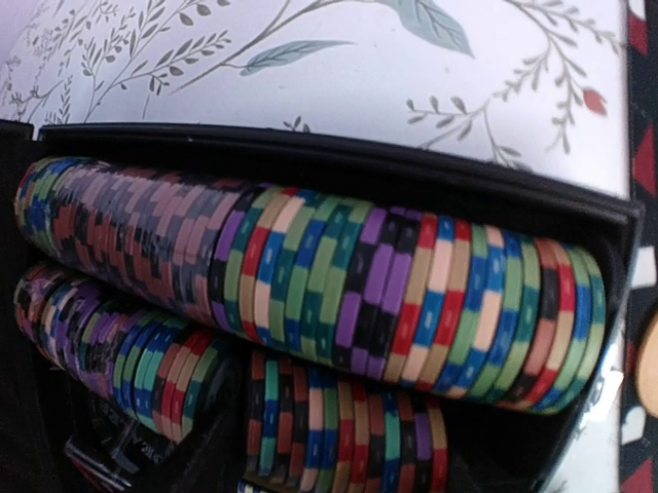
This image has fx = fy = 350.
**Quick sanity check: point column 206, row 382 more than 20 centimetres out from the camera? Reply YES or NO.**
NO.

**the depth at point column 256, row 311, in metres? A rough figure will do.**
0.07 metres.

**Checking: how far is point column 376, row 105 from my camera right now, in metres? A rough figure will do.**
0.10 metres.

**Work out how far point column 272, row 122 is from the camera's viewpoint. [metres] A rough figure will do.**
0.11 metres.

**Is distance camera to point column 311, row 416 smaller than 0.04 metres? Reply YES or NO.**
NO.

